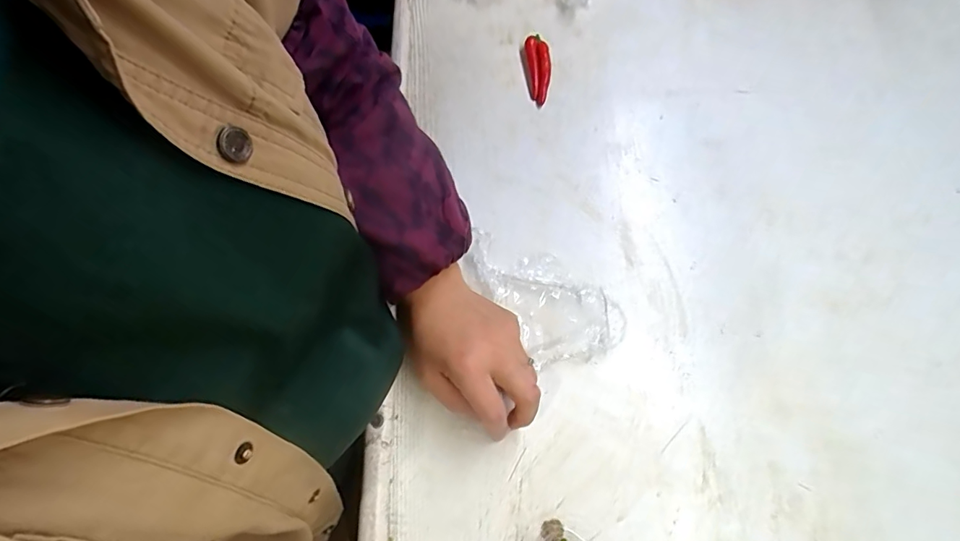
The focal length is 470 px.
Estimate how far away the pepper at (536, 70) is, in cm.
49.4
